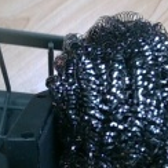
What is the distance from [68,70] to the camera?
0.083m

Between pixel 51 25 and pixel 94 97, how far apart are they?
216 millimetres

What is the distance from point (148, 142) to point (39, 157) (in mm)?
27

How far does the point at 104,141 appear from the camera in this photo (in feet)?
0.246

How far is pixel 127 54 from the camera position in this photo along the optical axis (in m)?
0.082

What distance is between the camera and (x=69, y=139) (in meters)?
0.081

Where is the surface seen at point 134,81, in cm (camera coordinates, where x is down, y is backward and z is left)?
(-0.1, -7.7, -1.3)

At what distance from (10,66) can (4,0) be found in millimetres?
74

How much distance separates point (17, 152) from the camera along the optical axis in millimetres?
71

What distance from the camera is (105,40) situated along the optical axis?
86 mm

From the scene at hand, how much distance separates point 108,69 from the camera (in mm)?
79

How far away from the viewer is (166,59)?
0.081 m

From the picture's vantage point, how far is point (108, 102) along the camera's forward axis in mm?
76

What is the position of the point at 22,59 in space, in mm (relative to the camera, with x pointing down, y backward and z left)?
(-21, -262, 52)

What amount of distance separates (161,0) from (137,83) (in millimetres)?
262

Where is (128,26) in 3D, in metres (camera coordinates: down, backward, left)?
(-0.017, -0.090, -0.014)
